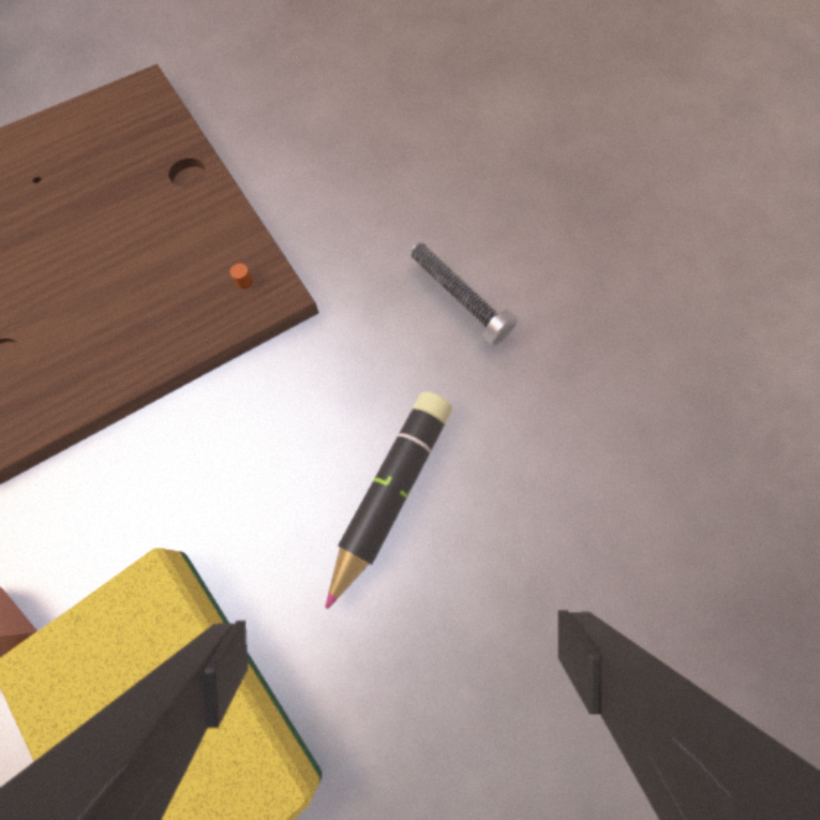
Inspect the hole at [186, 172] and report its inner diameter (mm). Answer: approximately 21 millimeters
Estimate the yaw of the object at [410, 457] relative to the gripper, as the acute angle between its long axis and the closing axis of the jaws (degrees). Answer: approximately 61°
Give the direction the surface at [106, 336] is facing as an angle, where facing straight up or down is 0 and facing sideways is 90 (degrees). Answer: approximately 0°
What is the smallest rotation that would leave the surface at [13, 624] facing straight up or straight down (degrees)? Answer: approximately 90°
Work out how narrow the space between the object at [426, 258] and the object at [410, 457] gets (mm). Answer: approximately 39 millimeters
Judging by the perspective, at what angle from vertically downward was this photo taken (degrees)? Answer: approximately 20°
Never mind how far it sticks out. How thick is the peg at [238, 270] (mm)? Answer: approximately 9 millimeters
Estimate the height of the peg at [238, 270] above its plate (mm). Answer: approximately 10 millimeters
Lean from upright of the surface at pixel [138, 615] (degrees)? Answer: approximately 90°
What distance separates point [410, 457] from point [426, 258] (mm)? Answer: approximately 107 millimeters
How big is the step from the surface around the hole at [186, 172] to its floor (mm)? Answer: approximately 6 millimeters
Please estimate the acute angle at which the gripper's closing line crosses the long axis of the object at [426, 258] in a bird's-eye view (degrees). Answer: approximately 50°
